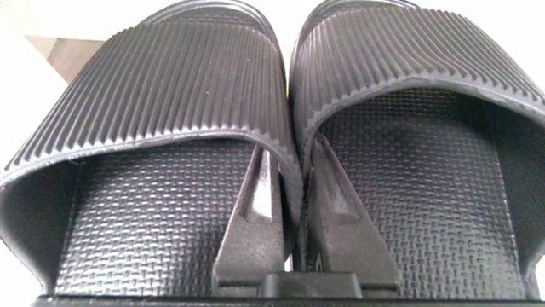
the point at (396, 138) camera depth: 14.0 cm.
